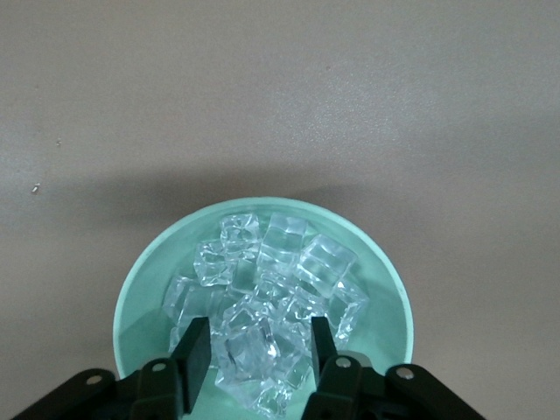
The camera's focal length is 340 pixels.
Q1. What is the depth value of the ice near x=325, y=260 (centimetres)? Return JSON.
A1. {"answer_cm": 16.6}

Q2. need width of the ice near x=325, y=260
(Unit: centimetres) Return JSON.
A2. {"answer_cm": 2.3}

